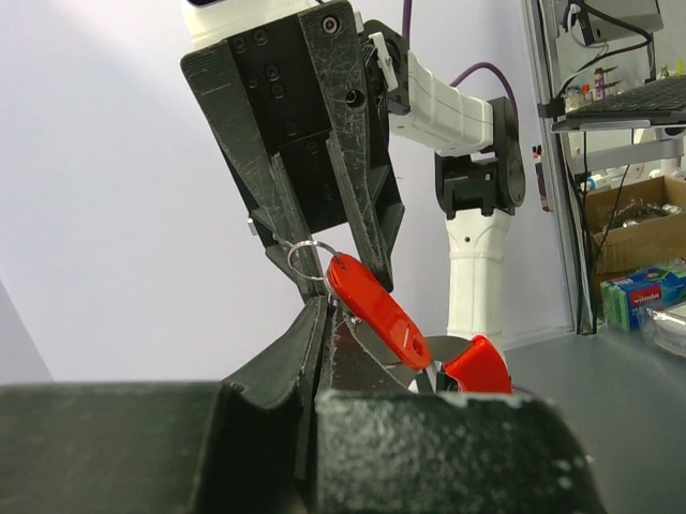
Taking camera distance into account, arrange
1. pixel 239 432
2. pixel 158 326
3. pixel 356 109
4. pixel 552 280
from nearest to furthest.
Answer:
pixel 239 432 < pixel 356 109 < pixel 552 280 < pixel 158 326

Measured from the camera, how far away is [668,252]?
0.774 meters

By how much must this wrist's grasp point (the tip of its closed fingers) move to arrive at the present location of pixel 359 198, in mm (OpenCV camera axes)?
(13, -44, 29)

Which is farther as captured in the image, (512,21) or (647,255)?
(647,255)

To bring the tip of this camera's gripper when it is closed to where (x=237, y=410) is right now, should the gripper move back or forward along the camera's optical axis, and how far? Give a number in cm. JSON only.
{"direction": "back", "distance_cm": 11.0}

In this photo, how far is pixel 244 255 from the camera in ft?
2.571

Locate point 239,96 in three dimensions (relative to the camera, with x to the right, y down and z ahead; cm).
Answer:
(-4.3, -7.0, 17.7)

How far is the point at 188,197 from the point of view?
0.756 meters

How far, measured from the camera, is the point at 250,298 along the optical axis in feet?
2.650

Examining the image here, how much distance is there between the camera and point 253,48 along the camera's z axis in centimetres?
17.7

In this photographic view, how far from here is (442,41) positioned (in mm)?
666

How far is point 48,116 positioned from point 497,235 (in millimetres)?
757

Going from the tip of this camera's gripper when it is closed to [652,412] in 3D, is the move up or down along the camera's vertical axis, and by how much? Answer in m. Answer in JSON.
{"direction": "down", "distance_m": 0.182}

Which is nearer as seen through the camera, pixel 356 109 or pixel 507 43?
pixel 356 109

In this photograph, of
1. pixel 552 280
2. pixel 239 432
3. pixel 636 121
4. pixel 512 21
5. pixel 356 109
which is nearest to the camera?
pixel 239 432

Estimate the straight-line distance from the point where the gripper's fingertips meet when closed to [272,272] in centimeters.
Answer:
65.4

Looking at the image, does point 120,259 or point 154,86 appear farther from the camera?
point 120,259

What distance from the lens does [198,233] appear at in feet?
2.540

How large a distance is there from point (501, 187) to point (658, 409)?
1.237 feet

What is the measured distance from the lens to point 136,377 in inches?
33.94

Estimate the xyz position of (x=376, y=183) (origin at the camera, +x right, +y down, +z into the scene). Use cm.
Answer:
(1.6, -3.5, 19.1)

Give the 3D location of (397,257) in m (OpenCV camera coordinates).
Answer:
(0.104, -0.008, 0.780)

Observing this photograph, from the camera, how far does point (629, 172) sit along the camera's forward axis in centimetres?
91.1

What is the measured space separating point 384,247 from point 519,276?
66.5 centimetres

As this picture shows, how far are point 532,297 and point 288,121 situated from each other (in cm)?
71.7

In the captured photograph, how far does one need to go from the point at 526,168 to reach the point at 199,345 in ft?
2.272

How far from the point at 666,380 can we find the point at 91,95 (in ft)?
3.295
